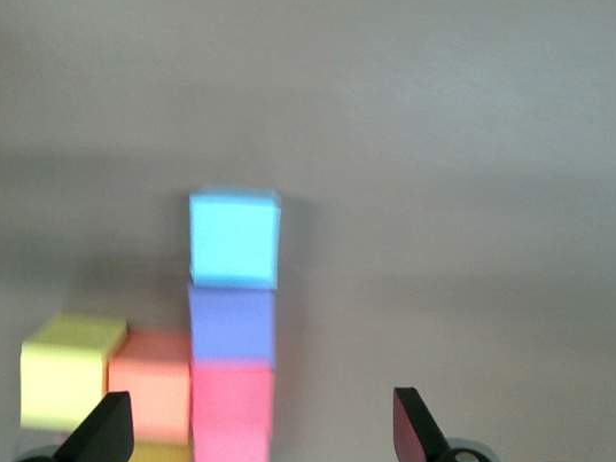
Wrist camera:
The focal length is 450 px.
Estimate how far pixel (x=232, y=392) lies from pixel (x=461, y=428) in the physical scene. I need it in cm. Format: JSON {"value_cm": 23.9}
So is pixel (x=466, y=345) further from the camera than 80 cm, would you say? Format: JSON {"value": false}
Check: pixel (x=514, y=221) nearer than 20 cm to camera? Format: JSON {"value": false}
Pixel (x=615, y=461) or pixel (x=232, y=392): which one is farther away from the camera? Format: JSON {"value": "pixel (x=615, y=461)"}
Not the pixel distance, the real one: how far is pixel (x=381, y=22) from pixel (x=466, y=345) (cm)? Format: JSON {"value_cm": 29.0}
